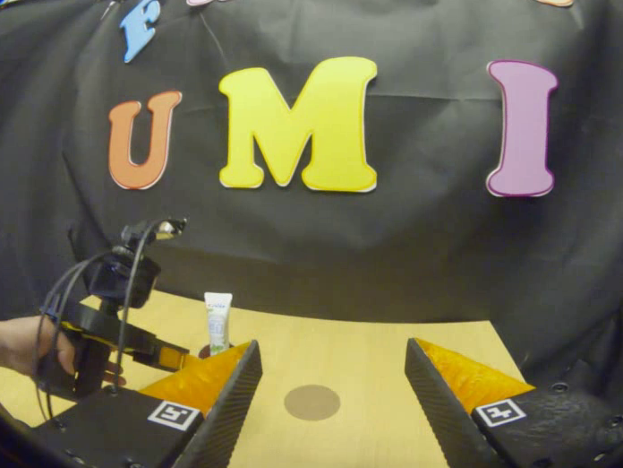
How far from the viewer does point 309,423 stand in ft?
1.179

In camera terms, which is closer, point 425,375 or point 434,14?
point 425,375

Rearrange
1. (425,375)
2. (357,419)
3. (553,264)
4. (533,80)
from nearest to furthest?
(425,375) < (357,419) < (533,80) < (553,264)

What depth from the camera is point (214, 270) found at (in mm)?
744

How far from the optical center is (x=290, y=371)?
48.1cm

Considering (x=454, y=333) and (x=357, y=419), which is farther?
(x=454, y=333)

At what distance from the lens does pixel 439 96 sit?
1.765 feet

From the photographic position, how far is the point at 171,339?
21.53 inches

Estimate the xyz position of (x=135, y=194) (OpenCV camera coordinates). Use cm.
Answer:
(-48.6, -11.5, 67.8)

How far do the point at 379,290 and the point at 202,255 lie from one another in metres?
0.473

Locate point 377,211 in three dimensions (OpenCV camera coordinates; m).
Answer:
(0.149, -0.058, 0.640)

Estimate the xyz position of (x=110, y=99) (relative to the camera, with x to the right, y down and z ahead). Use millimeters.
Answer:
(-578, -407, 573)

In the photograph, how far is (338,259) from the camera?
0.693 metres

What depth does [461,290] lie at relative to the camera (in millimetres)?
649

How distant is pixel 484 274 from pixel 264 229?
566 millimetres

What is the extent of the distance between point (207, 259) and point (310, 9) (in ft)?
2.608

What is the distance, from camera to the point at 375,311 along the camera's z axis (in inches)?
28.25

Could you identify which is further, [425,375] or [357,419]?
[357,419]

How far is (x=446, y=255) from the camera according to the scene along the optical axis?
0.633 m

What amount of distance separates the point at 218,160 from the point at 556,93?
2.894ft

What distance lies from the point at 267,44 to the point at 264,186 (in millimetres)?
406

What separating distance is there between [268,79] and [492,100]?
0.530 m

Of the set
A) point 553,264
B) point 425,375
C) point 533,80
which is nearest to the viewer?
point 425,375
